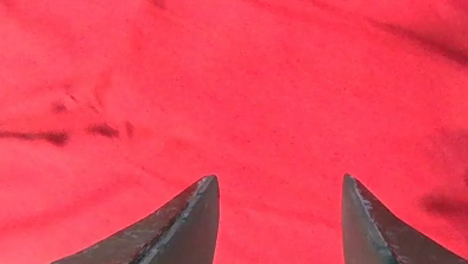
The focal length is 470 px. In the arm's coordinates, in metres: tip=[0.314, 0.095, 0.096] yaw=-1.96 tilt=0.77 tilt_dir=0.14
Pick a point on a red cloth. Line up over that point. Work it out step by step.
Red cloth: pixel (354, 11)
Going straight down, the gripper lands at: (363, 134)
Gap right in the picture ≈ -0.005 m
Gap up in the picture ≈ 0.056 m
Picture right, in the arm's axes = (cos(yaw), sin(yaw)) = (cos(-1.96), sin(-1.96)) = (-0.379, -0.925)
Picture up, in the arm's axes = (-sin(yaw), cos(yaw)) = (0.925, -0.379)
Move = gap right × picture right + gap up × picture up = -0.005 × (-0.379, -0.925) + 0.056 × (0.925, -0.379) = (0.054, -0.017) m
Goal = tip + move = (0.314, 0.095) + (0.054, -0.017) = (0.368, 0.078) m
Distance to move = √(0.054² + (-0.017)²) = 0.057 m
Lined up to begin with (within 0.02 m)? 0.057 ≥ 0.02, so no
